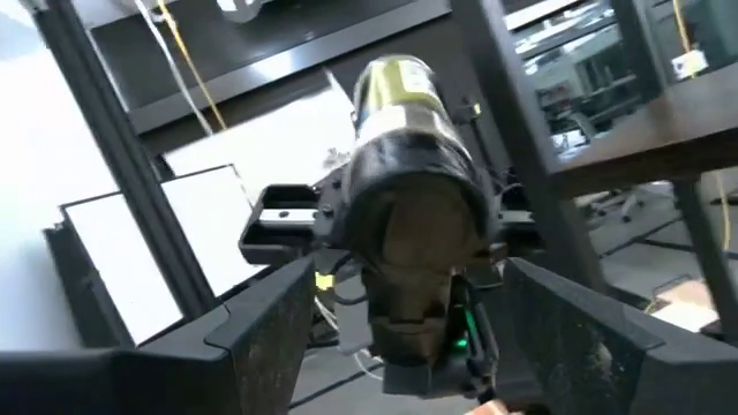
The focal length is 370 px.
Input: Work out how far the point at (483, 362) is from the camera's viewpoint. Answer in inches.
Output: 11.0 inches
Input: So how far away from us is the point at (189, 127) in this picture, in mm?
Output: 3297 millimetres
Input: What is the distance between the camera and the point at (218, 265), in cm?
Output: 277.1 centimetres
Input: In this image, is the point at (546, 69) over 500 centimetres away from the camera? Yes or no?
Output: No
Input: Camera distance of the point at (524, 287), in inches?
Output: 3.7 inches
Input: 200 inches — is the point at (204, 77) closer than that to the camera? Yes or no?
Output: Yes
